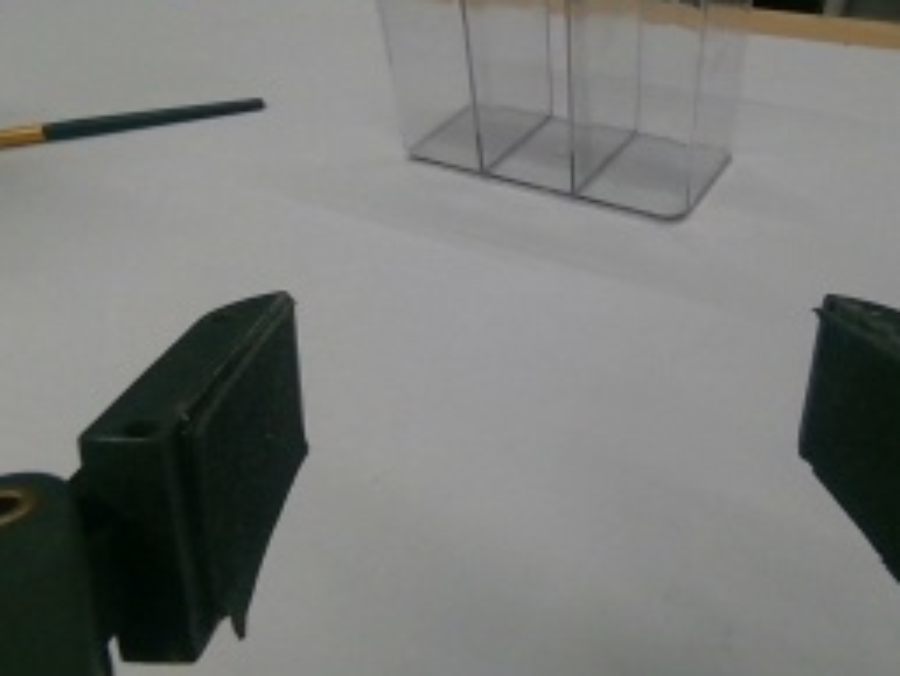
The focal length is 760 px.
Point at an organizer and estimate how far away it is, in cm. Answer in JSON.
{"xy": [562, 8], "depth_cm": 24.2}
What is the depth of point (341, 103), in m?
0.378
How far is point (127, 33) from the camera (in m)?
0.484
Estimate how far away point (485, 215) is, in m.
0.289
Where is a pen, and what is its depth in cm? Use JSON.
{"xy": [75, 127], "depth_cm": 37.2}
